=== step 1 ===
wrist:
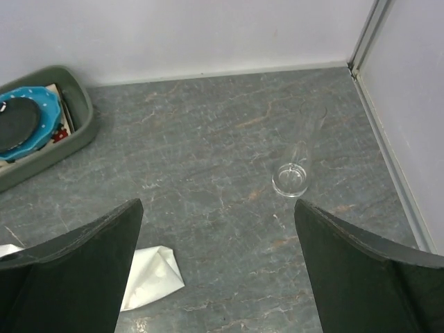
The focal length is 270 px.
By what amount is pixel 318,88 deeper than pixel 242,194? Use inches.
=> Around 4.9 in
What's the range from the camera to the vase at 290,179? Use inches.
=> Around 20.5 in
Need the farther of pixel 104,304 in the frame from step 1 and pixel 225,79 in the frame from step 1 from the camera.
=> Pixel 225,79 in the frame from step 1
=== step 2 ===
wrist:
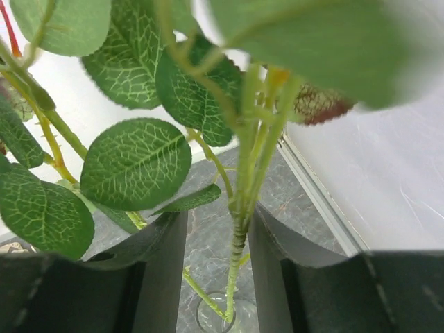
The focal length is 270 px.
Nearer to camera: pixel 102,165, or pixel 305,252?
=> Pixel 305,252
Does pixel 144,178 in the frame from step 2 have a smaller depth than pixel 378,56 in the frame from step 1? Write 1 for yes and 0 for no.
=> 1
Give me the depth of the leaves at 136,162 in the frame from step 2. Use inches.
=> Around 4.0 in
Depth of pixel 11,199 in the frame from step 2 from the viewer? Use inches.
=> Around 3.6 in
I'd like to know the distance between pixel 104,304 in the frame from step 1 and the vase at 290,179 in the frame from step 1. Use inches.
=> Around 17.9 in
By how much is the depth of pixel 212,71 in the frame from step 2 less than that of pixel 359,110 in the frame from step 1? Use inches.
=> 20.2 in
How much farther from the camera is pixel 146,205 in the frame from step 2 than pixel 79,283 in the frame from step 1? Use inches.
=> 0.9 in
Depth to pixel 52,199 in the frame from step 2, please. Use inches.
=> Around 3.9 in
